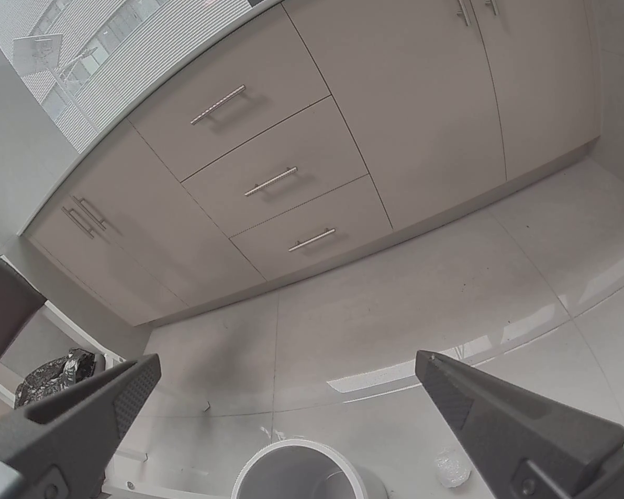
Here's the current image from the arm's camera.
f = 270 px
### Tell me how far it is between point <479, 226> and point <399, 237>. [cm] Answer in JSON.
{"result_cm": 26.0}

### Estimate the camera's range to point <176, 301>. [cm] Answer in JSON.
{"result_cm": 99.8}

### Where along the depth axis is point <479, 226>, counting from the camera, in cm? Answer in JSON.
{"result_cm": 79.9}

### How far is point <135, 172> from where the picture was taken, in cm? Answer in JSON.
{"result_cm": 62.0}

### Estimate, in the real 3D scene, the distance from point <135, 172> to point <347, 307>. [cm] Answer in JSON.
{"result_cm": 74.0}

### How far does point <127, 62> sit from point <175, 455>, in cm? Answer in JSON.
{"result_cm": 154.4}

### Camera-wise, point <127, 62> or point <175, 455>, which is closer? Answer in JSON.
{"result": "point <175, 455>"}

